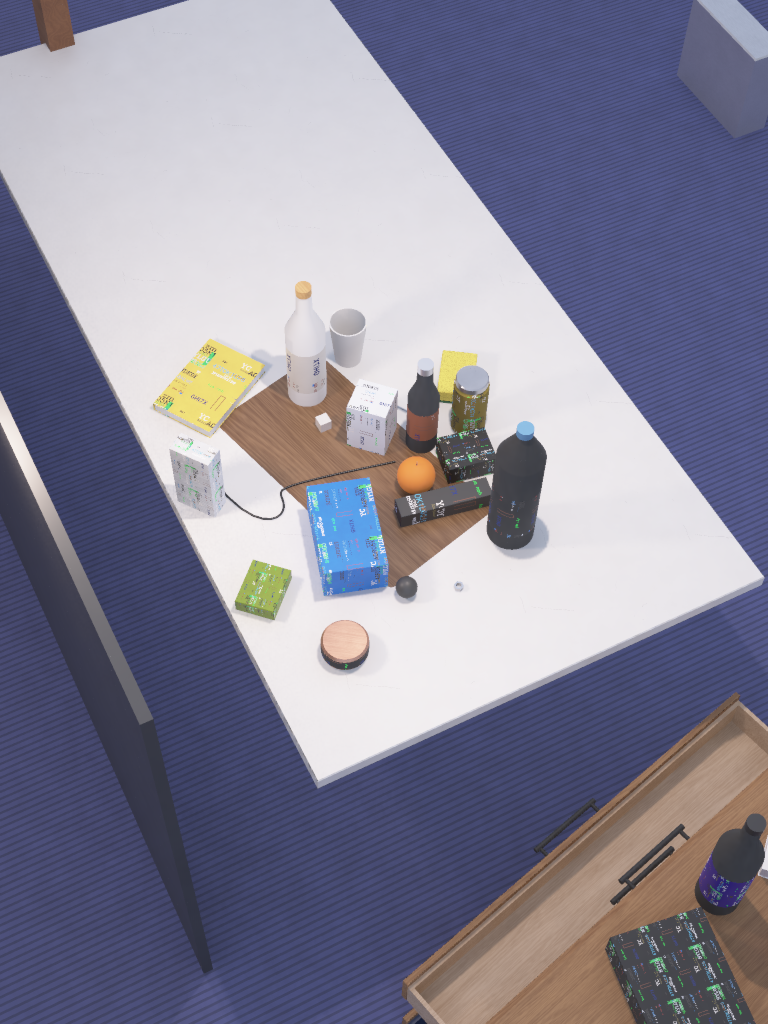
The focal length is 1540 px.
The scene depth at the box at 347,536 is 274 centimeters.
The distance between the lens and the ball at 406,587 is 273 centimeters.
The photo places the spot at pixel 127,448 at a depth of 370 centimeters.
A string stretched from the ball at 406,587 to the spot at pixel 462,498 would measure 22 centimeters.
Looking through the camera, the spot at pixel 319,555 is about 272 centimeters away.
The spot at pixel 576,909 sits 286 centimeters from the camera.
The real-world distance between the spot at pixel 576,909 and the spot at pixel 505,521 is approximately 74 centimeters.
